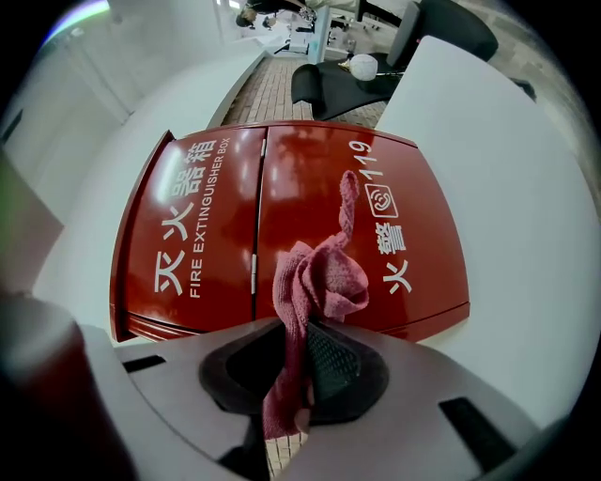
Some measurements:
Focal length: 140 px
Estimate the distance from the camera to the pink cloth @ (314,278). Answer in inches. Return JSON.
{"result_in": 4.0}
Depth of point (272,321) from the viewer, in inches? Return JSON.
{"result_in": 3.7}
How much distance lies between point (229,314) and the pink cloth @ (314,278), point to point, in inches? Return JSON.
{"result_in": 3.3}
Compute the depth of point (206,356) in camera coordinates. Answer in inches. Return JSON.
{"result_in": 1.8}
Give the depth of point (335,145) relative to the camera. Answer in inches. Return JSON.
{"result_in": 6.9}
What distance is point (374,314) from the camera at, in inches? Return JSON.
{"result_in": 4.7}
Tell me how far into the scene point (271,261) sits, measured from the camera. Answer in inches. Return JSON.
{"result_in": 5.1}
